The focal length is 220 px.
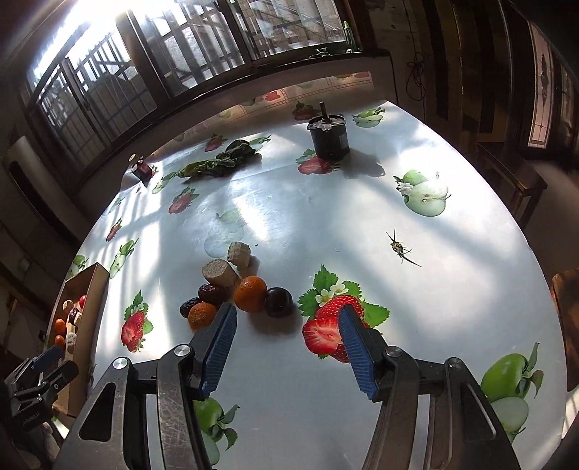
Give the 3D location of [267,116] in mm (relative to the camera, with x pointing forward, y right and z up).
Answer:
(525, -51, 361)

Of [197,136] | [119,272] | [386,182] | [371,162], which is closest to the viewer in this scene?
[386,182]

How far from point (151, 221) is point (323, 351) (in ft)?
1.343

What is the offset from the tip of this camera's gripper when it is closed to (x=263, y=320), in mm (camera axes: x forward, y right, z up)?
(70, -22, -29)

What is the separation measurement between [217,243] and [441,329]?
27.2cm

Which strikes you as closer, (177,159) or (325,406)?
(325,406)

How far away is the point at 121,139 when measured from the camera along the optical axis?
120.4 centimetres

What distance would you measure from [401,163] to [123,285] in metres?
0.481

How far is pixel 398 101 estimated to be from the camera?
37.94 inches

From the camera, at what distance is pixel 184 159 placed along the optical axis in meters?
0.571

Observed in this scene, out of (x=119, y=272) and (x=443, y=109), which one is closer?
(x=119, y=272)

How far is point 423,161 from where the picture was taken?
24.2cm

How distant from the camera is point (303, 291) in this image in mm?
205

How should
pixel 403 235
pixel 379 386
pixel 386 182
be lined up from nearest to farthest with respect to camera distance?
pixel 379 386 < pixel 403 235 < pixel 386 182

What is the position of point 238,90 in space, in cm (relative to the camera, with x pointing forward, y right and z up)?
(97.0, -26.0, 87.3)

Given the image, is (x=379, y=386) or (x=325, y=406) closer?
(x=379, y=386)

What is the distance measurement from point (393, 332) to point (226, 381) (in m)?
0.150

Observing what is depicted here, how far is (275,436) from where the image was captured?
12.9 centimetres

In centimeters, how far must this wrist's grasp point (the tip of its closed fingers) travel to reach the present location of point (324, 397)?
8.3

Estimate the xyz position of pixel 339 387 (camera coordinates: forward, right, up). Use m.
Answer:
(0.143, 0.041, -0.105)

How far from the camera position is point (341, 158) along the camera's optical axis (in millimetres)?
324

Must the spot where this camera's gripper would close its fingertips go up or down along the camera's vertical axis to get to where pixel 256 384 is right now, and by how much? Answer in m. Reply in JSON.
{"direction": "down", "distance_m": 0.078}

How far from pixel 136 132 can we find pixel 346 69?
4.748ft

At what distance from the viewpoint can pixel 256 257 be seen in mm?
249

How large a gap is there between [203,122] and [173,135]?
0.823 m

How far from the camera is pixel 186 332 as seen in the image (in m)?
0.214

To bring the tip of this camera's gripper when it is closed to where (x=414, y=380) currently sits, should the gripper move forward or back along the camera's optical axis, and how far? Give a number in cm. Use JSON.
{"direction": "back", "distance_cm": 7.3}
